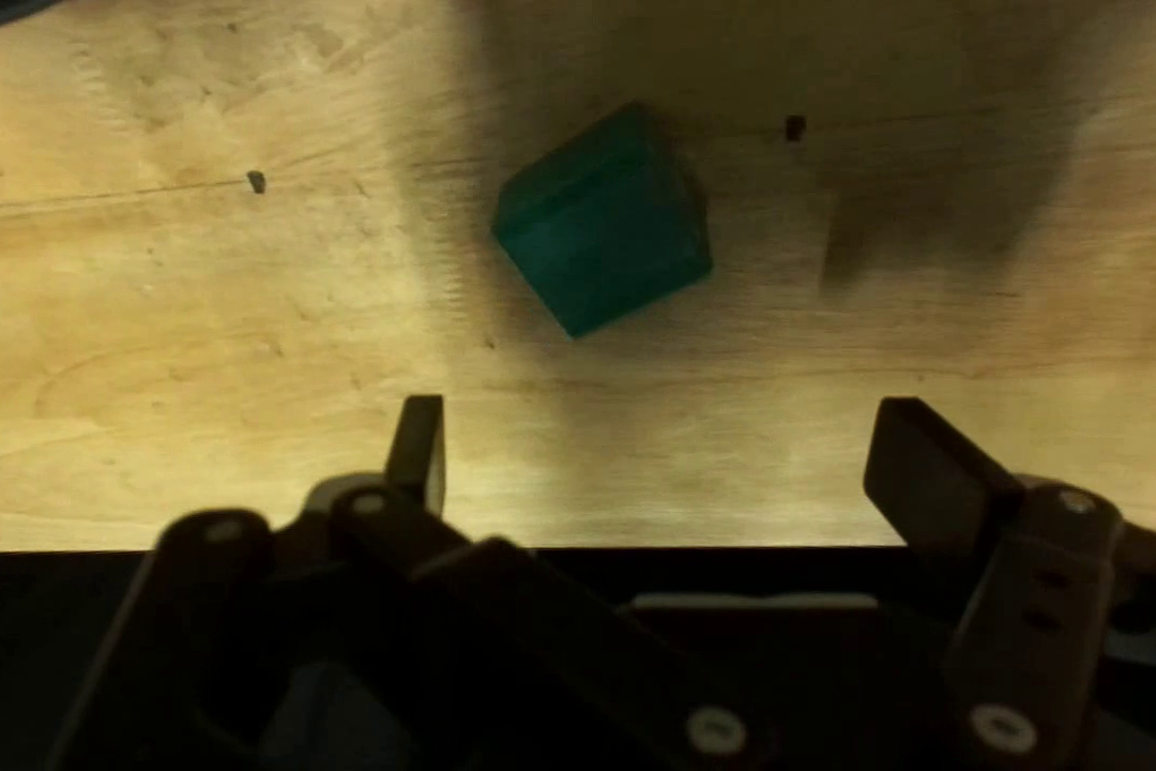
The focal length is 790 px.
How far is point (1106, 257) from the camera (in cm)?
19.8
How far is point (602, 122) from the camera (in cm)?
18.9
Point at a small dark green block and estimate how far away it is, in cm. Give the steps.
Pixel: (598, 228)
Edge pixels: (520, 271), (684, 180)
Size in the image = √((684 − 520)² + (271 − 180)²) = 188 px
True size ≈ 4.1 cm
Distance = focal length × true size / size in the image = 790 × 4.1 / 188 = 17.2 cm
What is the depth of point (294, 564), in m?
0.11
